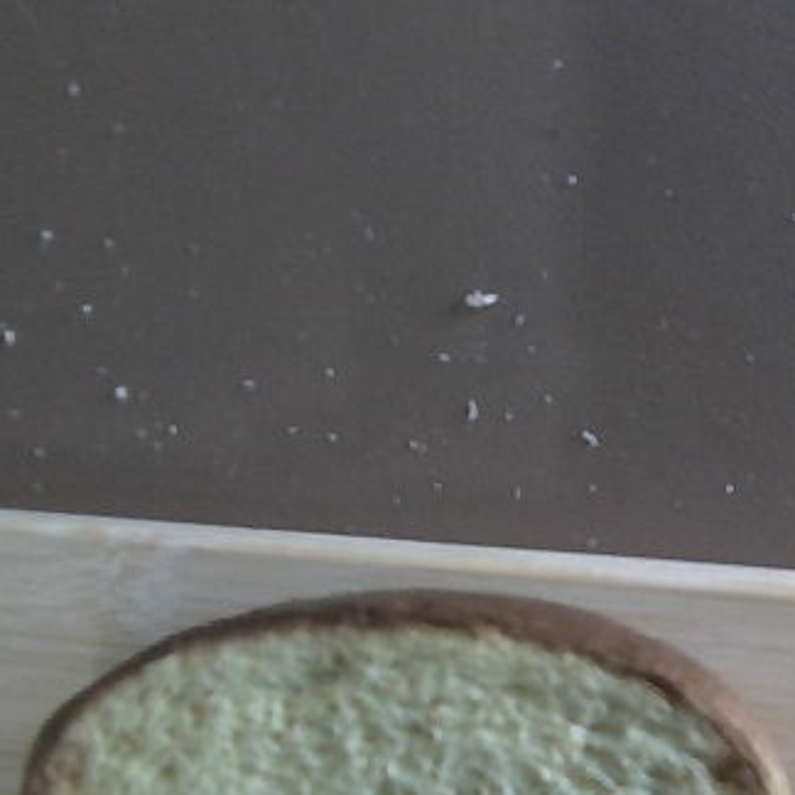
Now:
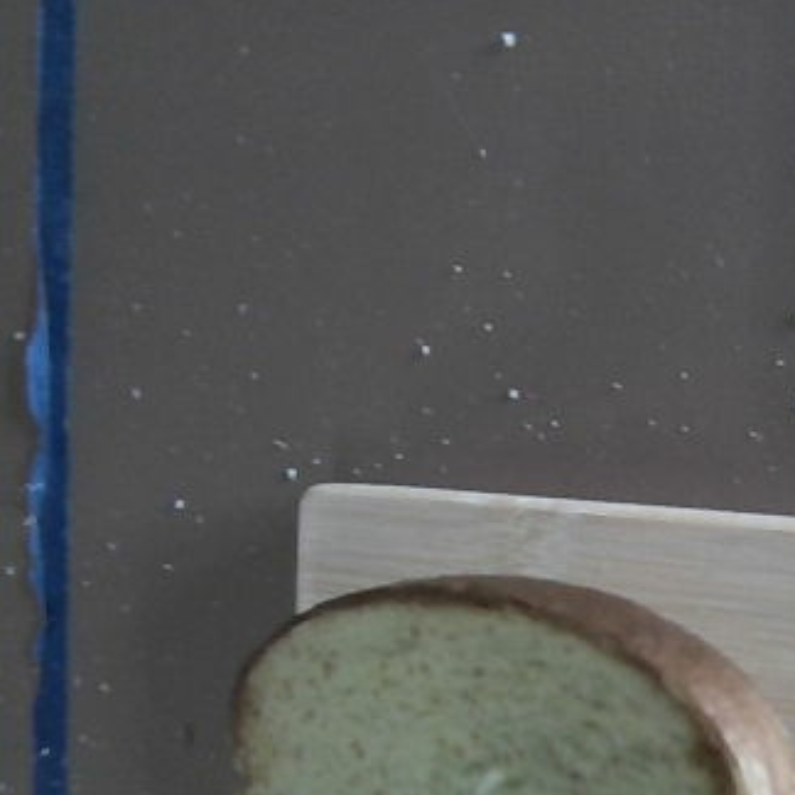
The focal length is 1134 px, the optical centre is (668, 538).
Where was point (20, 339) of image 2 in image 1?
out of view
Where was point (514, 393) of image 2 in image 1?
[121, 392]
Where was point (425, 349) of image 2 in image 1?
[10, 335]
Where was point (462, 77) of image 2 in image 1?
out of view
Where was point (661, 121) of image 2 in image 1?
[292, 56]
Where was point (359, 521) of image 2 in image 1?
out of view
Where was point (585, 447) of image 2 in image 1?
[212, 459]
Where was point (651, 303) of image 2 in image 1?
[287, 281]
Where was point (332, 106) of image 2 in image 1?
out of view
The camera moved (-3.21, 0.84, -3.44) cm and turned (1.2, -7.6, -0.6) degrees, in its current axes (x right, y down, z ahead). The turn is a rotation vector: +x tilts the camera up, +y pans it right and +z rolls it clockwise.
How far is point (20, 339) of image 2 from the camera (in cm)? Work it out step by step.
Match in image 1: out of view, so can't triangulate
Estimated depth ≈ 26.1 cm
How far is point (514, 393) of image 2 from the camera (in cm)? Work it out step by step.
Match in image 1: (121, 392)
Lens distortion: small
With the camera's turn undone = (121, 392) rotated by (-1.2, 7.6, 0.6) degrees = (299, 418)
Parallax in x = 299 - 514 = -215 px
Pixels from centre = 299 - 668 = -369 px
Depth = (focal length · move right - pixels from centre · move ahead) / parallax = (1134 · (-3.21) - (-369) · (-3.44)) / (-215) = (-3640.14 - 1269.36) / (-215) = -4909.5 / (-215) = 22.8 cm
